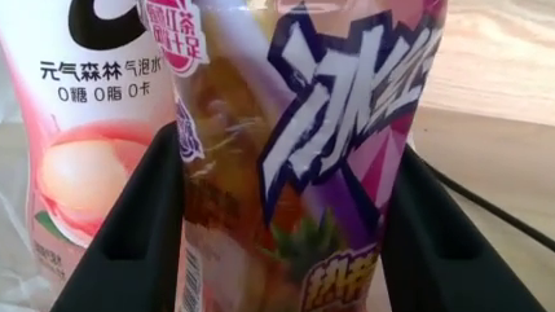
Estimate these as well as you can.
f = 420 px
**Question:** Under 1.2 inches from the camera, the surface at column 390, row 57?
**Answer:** No.

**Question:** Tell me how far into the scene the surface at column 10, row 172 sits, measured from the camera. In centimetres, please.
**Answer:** 22.0

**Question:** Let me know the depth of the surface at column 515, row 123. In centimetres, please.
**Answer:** 38.9

